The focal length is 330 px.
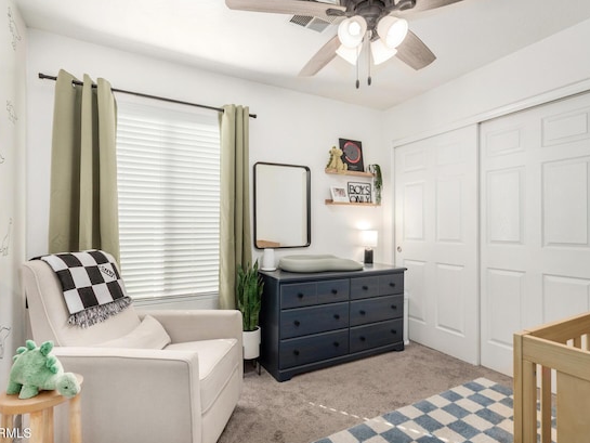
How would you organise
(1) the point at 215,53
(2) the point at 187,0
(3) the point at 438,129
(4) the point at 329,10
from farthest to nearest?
(3) the point at 438,129
(1) the point at 215,53
(2) the point at 187,0
(4) the point at 329,10

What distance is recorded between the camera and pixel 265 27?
7.02 ft

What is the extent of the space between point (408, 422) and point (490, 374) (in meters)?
1.08

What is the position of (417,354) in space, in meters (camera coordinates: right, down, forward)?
(1.12, 1.22, 2.96)

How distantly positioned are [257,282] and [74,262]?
48.1 inches

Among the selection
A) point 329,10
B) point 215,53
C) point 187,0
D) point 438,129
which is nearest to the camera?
point 329,10

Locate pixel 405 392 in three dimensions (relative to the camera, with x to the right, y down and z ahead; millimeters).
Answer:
(774, 1198, 2271)

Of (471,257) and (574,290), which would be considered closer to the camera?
(574,290)

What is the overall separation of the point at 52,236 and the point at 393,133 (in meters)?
3.17

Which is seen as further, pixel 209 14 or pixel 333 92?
pixel 333 92

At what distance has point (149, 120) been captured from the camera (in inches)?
101

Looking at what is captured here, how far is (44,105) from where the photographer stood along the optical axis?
7.32 feet

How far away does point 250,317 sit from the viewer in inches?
102

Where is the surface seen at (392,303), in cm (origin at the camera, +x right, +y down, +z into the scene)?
(89, 75, 297)

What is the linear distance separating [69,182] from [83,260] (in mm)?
666

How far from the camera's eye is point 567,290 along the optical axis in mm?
2179

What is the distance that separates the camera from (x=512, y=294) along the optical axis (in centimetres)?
251

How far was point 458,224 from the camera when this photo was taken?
2.90 metres

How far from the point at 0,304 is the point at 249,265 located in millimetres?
1522

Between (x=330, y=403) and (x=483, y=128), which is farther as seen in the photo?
(x=483, y=128)

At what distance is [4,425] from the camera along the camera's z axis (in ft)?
3.68

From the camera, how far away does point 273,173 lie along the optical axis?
3.03 metres

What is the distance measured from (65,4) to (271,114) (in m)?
1.59
